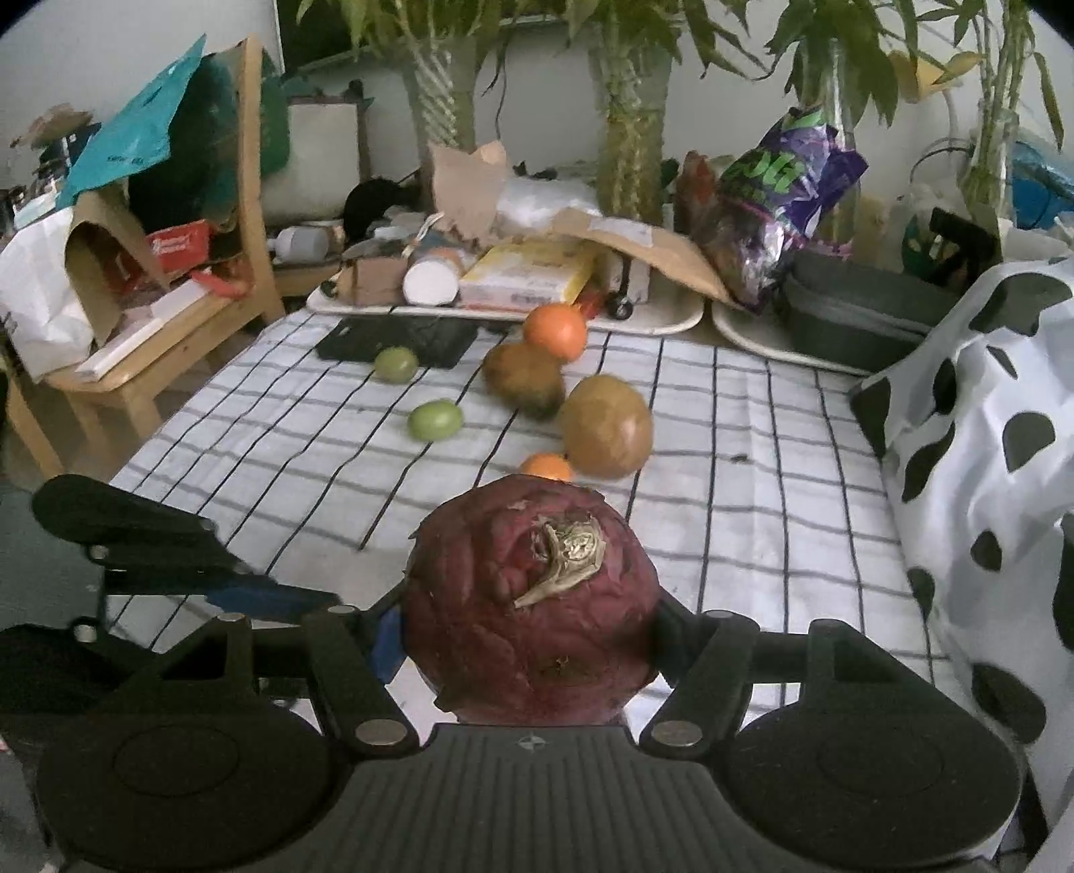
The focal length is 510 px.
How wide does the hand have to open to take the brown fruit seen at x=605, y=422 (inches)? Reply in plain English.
roughly 2.0 inches

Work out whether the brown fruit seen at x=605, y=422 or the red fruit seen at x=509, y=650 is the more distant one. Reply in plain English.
The brown fruit is the more distant one.

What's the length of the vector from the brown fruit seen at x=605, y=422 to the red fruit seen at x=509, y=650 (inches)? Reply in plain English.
They're about 7.6 inches apart.

